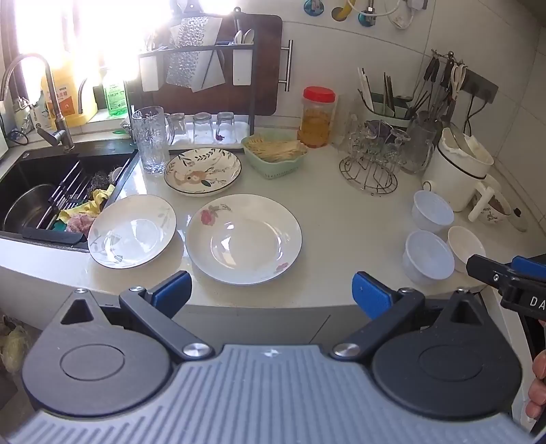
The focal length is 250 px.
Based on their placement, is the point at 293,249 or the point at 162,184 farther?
the point at 162,184

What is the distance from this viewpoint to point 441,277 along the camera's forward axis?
15.26 inches

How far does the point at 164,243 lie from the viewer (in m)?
0.421

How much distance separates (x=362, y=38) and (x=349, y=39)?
4.3 centimetres

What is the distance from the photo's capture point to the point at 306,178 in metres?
0.620

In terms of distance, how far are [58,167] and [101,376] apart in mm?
973

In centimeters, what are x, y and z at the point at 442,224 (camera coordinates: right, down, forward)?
(38.4, 2.4, 48.6)

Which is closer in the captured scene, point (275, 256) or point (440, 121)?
point (275, 256)

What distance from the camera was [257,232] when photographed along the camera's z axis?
47.7cm

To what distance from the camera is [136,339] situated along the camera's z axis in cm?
5.8

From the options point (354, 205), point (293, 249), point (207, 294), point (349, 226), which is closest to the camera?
point (207, 294)

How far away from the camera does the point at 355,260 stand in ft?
1.495

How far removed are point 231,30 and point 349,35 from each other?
0.341 m

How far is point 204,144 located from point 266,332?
0.503 metres

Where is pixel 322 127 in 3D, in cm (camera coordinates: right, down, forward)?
(14.5, -25.1, 70.3)

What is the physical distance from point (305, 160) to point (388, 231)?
0.968 feet

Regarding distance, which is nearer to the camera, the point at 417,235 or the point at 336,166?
the point at 417,235

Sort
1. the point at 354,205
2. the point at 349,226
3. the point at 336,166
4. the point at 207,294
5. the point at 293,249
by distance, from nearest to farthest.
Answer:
the point at 207,294 < the point at 293,249 < the point at 349,226 < the point at 354,205 < the point at 336,166

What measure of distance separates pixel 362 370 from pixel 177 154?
0.696 meters

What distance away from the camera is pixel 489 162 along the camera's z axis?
0.499 metres

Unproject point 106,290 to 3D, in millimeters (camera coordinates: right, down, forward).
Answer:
(-286, 130, 358)

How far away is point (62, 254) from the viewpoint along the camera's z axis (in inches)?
15.36

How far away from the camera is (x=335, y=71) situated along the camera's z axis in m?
0.661
